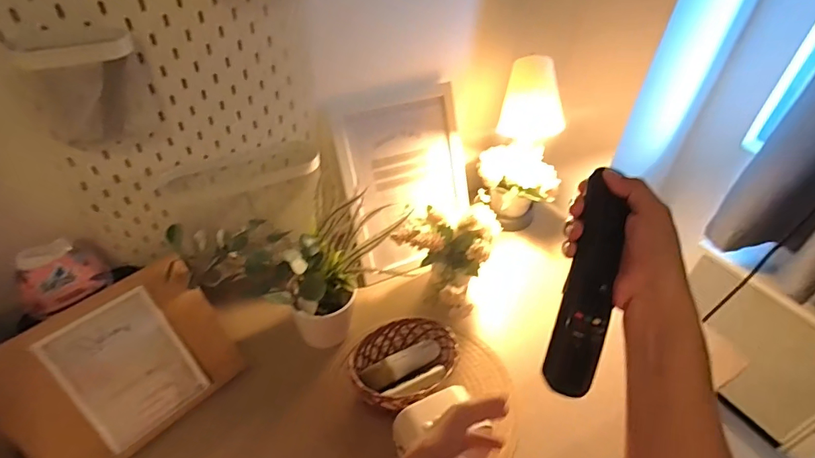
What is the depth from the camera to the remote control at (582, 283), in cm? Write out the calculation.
Edges: (604, 169), (551, 389)
Actual size parallel to the image plane ≈ 18.0 cm
Size in pixels = √((604 − 551)² + (389 − 169)²) = 226 px
Focal length ≈ 440 px
Depth = focal length × actual size ÷ size in pixels = 440 × 18.0 ÷ 226 = 35.0 cm
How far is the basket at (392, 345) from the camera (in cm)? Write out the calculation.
Edges: (348, 360), (456, 360)
Actual size parallel to the image plane ≈ 16.0 cm
Size in pixels = 456 − 348 = 108 px
Depth = focal length × actual size ÷ size in pixels = 440 × 16.0 ÷ 108 = 65.2 cm
